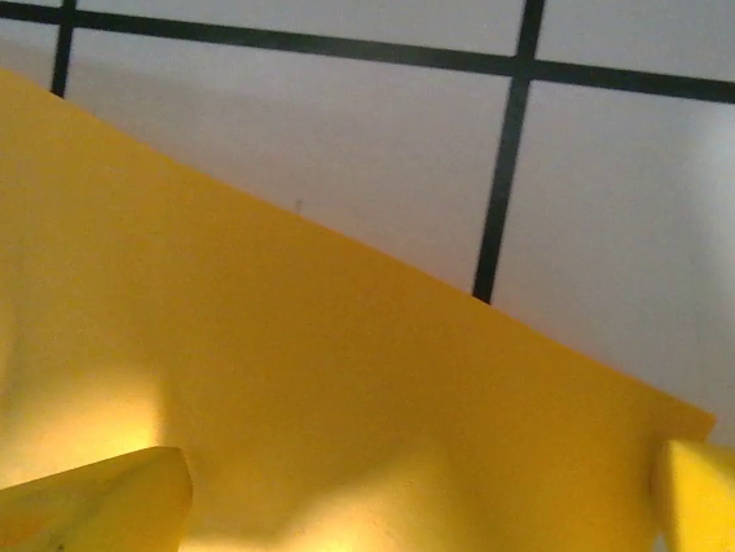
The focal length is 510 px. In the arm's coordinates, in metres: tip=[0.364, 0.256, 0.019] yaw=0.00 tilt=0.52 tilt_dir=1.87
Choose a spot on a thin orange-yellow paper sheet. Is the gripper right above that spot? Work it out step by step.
Thin orange-yellow paper sheet: at (171, 310)
Going straight down, the gripper lands at: (422, 459)
Gap right in the picture ≈ -0.053 m
Gap up in the picture ≈ 0.030 m
Picture right, in the arm's axes = (cos(yaw), sin(yaw)) = (cos(0.00), sin(0.00)) = (1.000, 0.000)
Picture up, in the arm's axes = (-sin(yaw), cos(yaw)) = (0.000, 1.000)
Move = gap right × picture right + gap up × picture up = -0.053 × (1.000, 0.000) + 0.030 × (0.000, 1.000) = (-0.053, 0.030) m
New position = tip + move = (0.364, 0.256) + (-0.053, 0.030) = (0.311, 0.286) m
Length of the move = √((-0.053)² + 0.030²) = 0.061 m
Lined up (within 0.02 m)? 0.061 ≥ 0.02, so no
